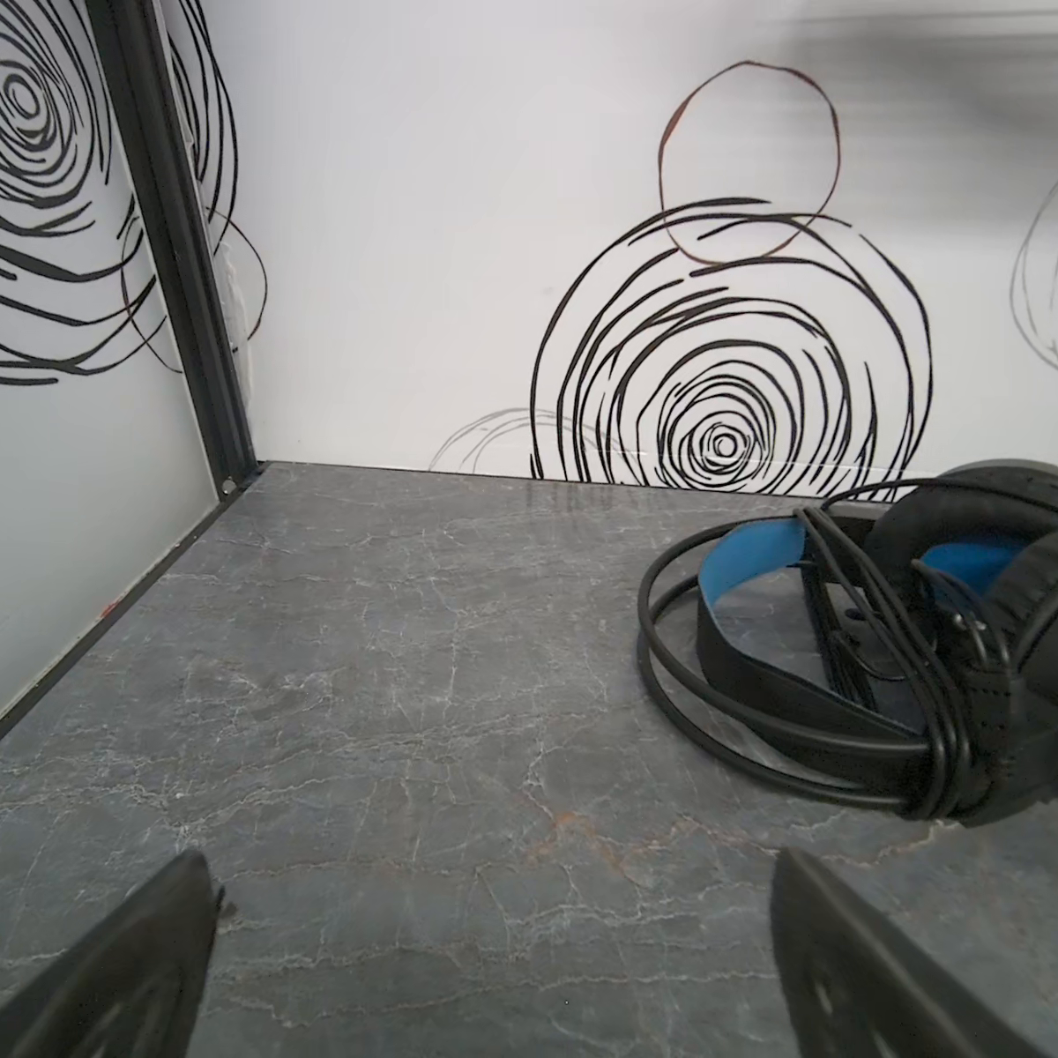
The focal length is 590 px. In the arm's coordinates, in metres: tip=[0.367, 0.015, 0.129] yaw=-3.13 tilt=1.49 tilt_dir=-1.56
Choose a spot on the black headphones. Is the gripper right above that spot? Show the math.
Black headphones: at (1056, 644)
Spot straight below the gripper: below the picture
Error right in the picture ~ 0.202 m
Error up in the picture ~ 0.105 m
Picture right, in the arm's axes = (cos(yaw), sin(yaw)) = (cos(-3.13), sin(-3.13)) = (-1.000, -0.012)
Picture up, in the arm's axes = (-sin(yaw), cos(yaw)) = (0.012, -1.000)
Move = error right * picture right + error up * picture up = 0.202 * (-1.000, -0.012) + 0.105 * (0.012, -1.000) = (-0.201, -0.107) m
Goal = tip + move = (0.367, 0.015) + (-0.201, -0.107) = (0.166, -0.092) m
Distance to move = sqrt((-0.201)**2 + (-0.107)**2) = 0.228 m
Lined up (within 0.02 m)? 0.228 >= 0.02, so no
